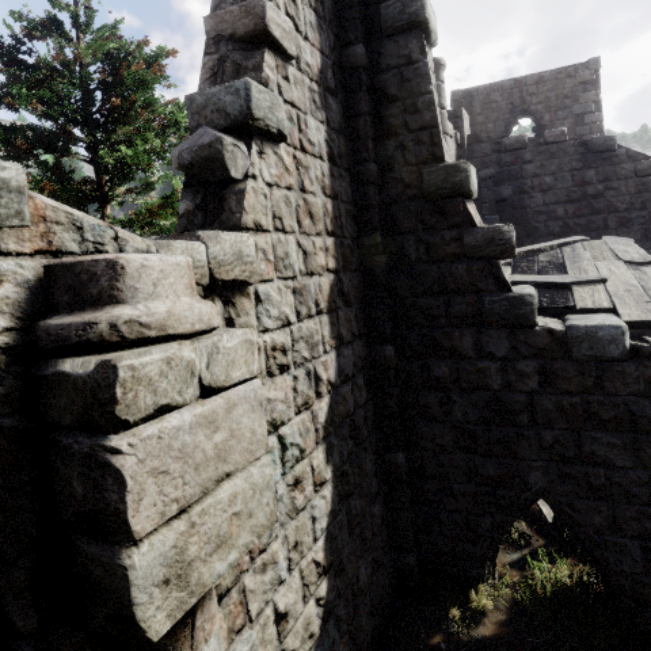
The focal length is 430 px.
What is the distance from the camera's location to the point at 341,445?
5.46 meters

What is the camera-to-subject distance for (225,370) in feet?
7.90

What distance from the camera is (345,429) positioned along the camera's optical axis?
5585 mm

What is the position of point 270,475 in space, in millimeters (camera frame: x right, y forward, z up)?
(-326, 2716, -902)

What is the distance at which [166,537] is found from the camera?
202cm

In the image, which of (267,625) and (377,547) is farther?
(377,547)

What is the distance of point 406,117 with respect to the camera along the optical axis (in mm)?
6039

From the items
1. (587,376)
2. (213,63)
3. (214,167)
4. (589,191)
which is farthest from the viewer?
(589,191)

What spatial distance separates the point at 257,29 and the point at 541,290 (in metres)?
5.87

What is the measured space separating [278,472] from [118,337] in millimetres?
2658

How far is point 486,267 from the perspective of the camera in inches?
231

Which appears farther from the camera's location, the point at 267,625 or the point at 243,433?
the point at 267,625

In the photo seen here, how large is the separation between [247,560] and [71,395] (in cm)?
256

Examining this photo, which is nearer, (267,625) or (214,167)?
(214,167)

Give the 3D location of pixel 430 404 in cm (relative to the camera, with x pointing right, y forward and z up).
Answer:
(160, 656, -119)

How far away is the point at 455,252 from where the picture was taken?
6.02 m

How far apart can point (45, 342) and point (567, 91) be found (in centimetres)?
2131

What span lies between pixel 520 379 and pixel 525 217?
966cm

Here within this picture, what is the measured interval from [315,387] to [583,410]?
3.60 metres

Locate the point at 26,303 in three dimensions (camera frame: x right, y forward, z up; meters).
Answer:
(-1.33, 2.02, 0.10)

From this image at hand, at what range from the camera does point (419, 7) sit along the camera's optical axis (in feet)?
18.5

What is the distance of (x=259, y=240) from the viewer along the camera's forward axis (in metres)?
4.08

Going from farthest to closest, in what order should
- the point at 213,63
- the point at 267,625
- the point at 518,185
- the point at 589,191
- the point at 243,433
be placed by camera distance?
1. the point at 518,185
2. the point at 589,191
3. the point at 213,63
4. the point at 267,625
5. the point at 243,433
